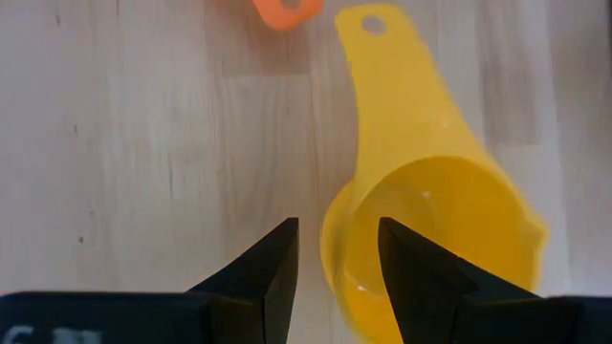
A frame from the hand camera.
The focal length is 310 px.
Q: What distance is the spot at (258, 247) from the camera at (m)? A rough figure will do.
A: about 0.08 m
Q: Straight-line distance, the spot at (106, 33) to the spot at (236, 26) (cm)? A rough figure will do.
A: about 6 cm
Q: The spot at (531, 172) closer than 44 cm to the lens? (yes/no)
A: yes
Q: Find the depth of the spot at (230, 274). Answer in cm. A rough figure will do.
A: about 7 cm
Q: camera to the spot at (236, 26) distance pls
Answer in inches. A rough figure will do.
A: about 6 in
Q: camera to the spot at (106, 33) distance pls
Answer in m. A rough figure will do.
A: about 0.13 m
